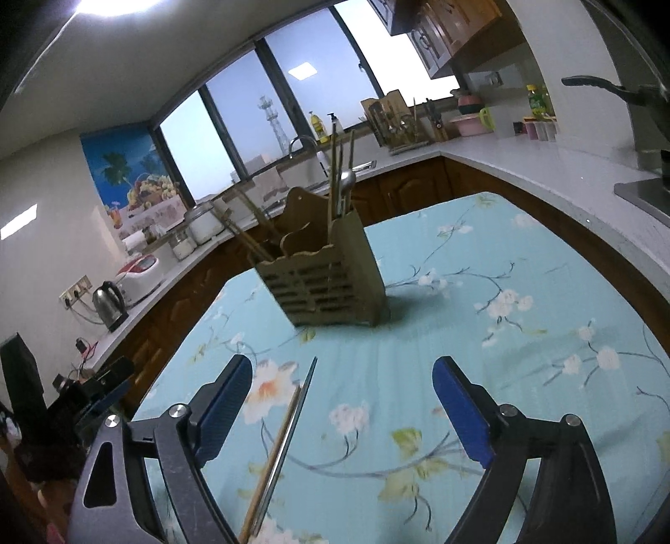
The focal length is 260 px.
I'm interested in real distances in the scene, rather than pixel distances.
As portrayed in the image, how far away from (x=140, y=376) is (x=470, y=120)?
2145mm

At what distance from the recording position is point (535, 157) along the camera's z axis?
473 millimetres

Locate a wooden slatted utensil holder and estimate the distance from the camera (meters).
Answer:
(325, 285), 0.312 meters

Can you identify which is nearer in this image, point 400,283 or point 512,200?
point 400,283

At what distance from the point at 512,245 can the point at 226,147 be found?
2.29 m

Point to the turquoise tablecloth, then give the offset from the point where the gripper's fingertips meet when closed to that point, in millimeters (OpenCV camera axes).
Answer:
[524, 335], offset (178, 10, 73)

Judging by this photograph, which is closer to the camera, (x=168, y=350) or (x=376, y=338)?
(x=376, y=338)

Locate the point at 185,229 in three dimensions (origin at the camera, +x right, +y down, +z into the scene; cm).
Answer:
(-121.5, -45.2, 173.3)

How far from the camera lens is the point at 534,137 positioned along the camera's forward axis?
0.64 m

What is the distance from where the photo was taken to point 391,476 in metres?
0.16

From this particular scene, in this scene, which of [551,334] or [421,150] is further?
[421,150]

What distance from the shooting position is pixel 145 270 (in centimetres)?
107.8

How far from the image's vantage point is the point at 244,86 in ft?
5.12

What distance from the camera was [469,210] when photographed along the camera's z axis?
481mm

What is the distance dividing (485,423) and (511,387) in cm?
15.2

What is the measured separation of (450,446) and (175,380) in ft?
1.54

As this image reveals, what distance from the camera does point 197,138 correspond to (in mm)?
1824

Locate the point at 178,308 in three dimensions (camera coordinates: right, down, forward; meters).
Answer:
(-0.841, 0.110, 1.151)

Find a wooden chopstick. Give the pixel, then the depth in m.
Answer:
(274, 456), 0.208 m

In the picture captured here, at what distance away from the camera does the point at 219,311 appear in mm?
585
